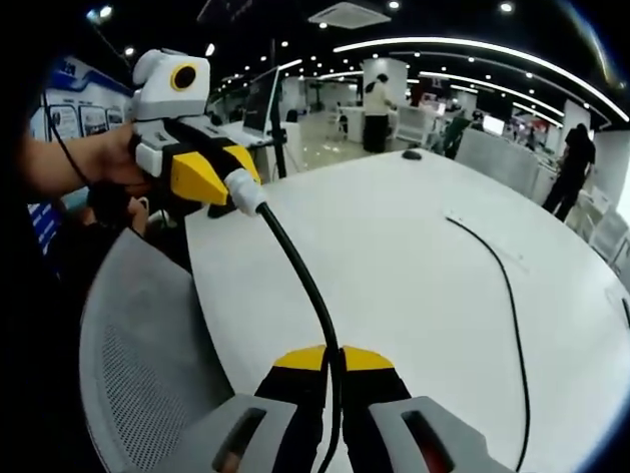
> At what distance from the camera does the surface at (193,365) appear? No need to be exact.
22 centimeters.
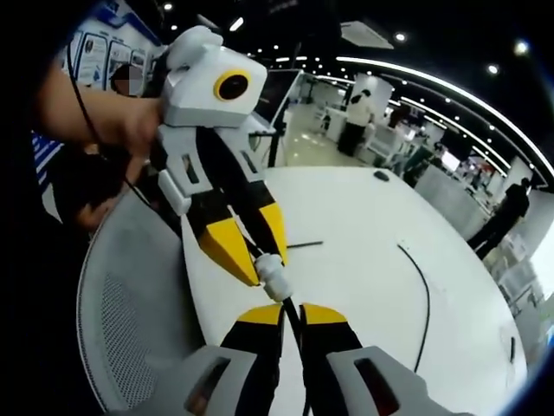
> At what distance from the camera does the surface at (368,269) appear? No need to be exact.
40 centimeters.
